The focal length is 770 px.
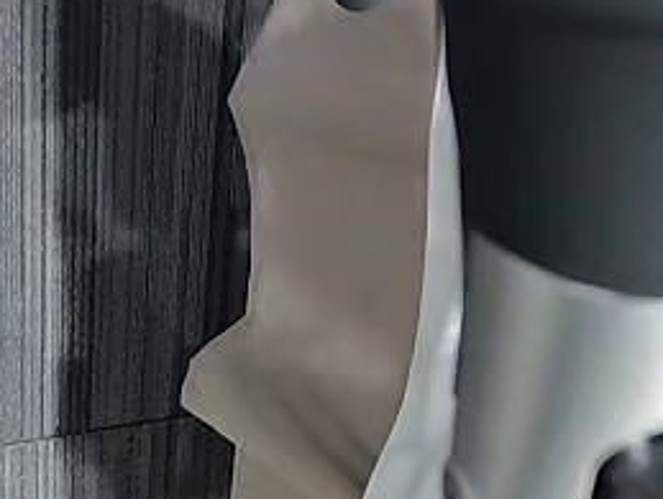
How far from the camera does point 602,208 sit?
60mm

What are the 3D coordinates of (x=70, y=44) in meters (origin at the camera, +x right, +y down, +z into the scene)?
(-0.221, -0.173, 0.634)

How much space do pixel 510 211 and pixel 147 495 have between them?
2.751 ft

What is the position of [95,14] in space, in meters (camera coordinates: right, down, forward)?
(-0.200, -0.200, 0.636)

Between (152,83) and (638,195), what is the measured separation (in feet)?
2.190

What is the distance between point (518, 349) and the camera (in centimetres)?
7.0

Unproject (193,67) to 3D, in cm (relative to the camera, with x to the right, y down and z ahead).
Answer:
(-12.8, -16.8, 70.0)

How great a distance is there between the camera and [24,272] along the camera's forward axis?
2.213ft

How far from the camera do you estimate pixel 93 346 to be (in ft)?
2.412

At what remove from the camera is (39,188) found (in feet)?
2.147

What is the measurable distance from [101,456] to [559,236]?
0.789 metres

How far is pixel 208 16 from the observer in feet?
2.266

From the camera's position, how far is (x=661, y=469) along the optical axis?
7.1 centimetres

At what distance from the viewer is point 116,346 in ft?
2.453

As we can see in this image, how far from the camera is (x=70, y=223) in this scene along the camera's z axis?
682 millimetres

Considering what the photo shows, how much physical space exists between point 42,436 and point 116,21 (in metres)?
0.393

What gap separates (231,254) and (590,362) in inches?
29.00
